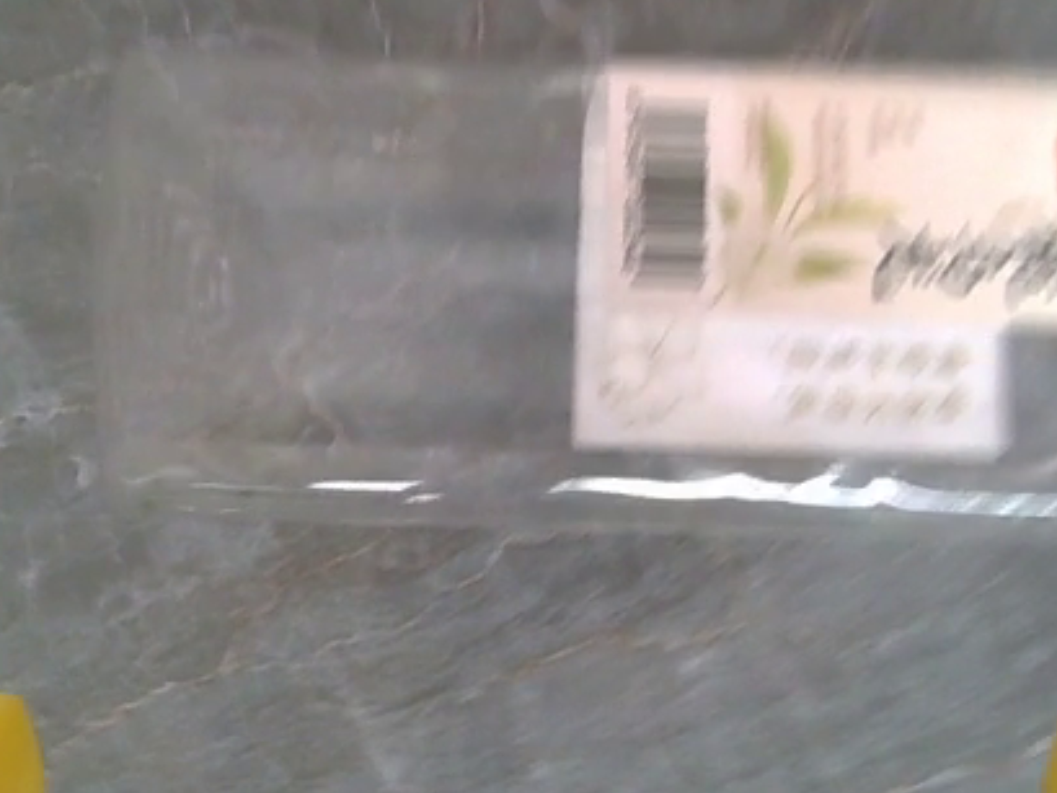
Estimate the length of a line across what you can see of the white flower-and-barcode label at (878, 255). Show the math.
True size ~ 7.1 cm
Endpoints: (873, 451), (884, 74)
Size in the image = sqrt((884 - 873)**2 + (451 - 74)**2) = 377 px
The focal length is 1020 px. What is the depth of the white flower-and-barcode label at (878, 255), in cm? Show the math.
Distance from the camera = focal length * true size / size in the image = 1020 * 7.1 / 377 = 19.2 cm
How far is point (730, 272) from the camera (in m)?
0.19
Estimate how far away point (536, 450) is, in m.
0.19
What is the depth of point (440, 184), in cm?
18.9
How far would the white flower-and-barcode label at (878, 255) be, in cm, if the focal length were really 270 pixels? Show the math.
Distance from the camera = focal length * true size / size in the image = 270 * 7.1 / 377 = 5.1 cm
